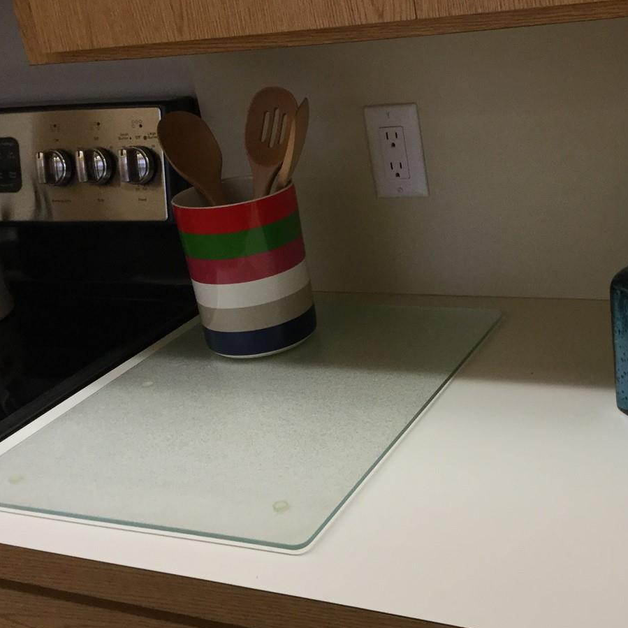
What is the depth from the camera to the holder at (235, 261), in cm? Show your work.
Edge pixels: (233, 202), (257, 357)
True size across the view ≈ 18.9 cm
Apparent size = √((257 - 233)² + (357 - 202)²) = 157 px
Focal length ≈ 1000 px
Depth = focal length · true size / apparent size = 1000 · 18.9 / 157 = 120.4 cm
